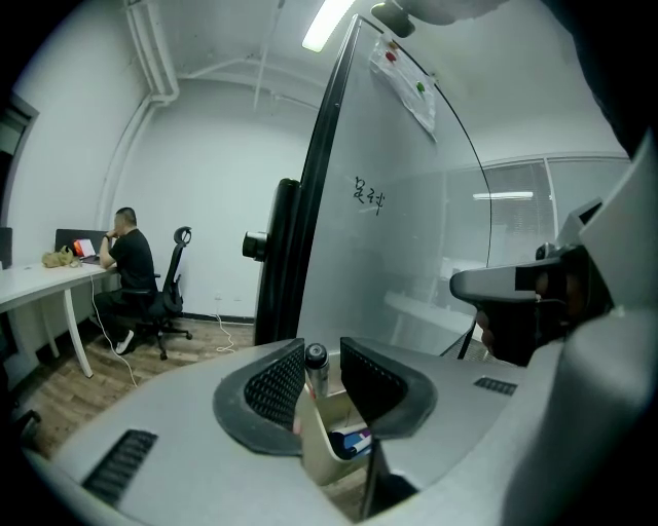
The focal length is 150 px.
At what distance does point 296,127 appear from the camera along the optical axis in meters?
1.810

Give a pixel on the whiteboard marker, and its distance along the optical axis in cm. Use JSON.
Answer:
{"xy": [316, 363], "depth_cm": 9.7}

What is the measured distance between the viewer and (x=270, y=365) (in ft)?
0.224

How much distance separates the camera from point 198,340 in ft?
3.813

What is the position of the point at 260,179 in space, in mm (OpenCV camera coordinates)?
(-823, -1038, 1691)

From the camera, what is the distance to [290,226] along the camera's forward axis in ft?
0.382

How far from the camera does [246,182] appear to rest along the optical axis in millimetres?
1614

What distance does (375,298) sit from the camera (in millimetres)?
192

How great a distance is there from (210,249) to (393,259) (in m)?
1.912

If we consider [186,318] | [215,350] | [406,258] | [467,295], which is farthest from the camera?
[186,318]

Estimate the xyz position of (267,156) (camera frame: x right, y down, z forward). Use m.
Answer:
(-0.765, -1.373, 1.693)

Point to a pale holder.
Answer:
(328,457)

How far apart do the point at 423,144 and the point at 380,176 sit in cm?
16.2

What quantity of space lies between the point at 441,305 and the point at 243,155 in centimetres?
229.8

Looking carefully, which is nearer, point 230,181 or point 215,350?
point 215,350

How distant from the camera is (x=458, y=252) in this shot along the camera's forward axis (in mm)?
349

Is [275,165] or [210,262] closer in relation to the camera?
[210,262]

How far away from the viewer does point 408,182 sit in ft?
0.656

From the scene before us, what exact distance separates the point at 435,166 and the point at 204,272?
80.53 inches
